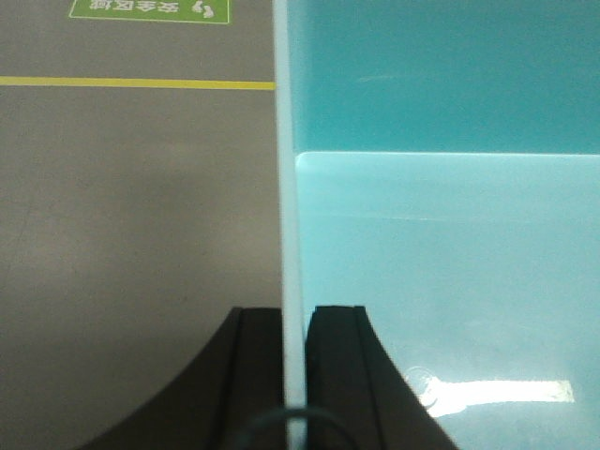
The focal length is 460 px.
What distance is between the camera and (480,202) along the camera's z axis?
34.5 cm

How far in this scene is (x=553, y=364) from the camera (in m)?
0.218

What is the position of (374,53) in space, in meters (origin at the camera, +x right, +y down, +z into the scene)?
(0.035, -0.063, 0.195)

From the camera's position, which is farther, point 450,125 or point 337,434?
point 450,125

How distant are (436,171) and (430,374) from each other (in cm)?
21.2

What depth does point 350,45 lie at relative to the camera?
188 mm

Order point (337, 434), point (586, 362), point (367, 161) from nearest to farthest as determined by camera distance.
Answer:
point (337, 434) → point (586, 362) → point (367, 161)

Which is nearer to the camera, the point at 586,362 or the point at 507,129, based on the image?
the point at 586,362

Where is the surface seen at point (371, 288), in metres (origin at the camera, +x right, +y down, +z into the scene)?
(0.045, 0.047, 0.259)

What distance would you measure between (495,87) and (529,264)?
11.5cm

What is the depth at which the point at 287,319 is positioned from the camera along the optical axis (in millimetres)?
90

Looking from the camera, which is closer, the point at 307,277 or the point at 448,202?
the point at 307,277

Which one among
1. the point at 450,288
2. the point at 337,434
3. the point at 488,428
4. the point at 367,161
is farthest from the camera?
the point at 367,161

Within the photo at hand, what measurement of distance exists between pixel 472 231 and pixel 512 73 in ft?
0.406

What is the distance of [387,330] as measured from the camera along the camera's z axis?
221 mm

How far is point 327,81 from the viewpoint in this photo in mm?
223

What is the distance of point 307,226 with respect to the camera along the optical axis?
30.0 centimetres

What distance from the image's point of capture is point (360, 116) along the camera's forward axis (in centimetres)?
29.3

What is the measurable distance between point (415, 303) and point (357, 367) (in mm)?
173

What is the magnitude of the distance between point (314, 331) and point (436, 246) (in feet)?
0.716

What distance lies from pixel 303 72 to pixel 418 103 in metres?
0.097

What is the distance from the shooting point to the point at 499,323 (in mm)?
238

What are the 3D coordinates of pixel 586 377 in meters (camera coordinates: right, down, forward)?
(0.134, 0.079, 0.211)
